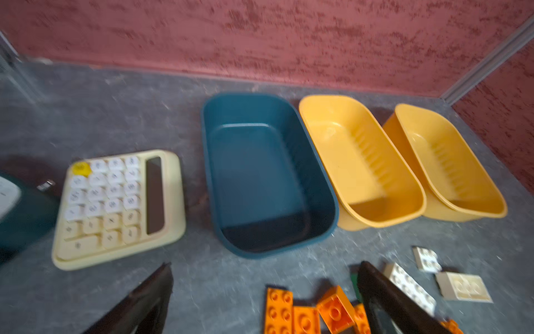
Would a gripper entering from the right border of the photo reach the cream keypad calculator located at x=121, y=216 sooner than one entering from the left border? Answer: no
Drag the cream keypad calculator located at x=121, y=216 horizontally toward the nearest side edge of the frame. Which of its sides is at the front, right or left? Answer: left
